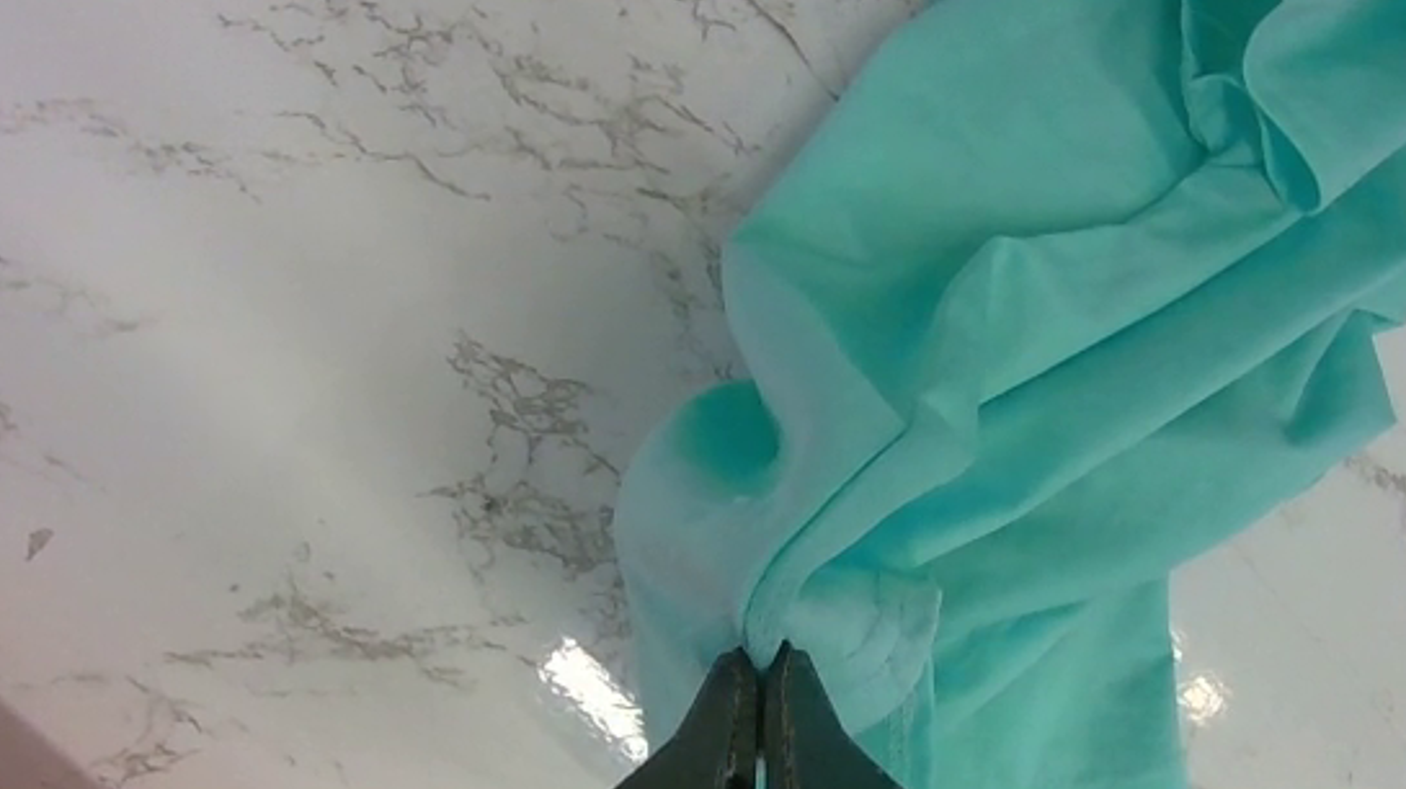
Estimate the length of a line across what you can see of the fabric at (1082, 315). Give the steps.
Physical size ≈ 21.4 cm
Opposite edges: (778, 181), (1366, 440)
Size in pixels = √((1366 − 778)² + (440 − 181)²) = 643 px
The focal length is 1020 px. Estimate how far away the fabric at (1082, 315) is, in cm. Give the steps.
Depth = focal length × physical size / size in pixels = 1020 × 21.4 / 643 = 33.9 cm
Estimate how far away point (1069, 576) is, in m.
0.332
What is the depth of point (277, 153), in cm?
32.5
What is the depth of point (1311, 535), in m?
0.388
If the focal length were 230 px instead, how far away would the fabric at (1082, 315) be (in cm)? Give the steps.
Depth = focal length × physical size / size in pixels = 230 × 21.4 / 643 = 7.7 cm
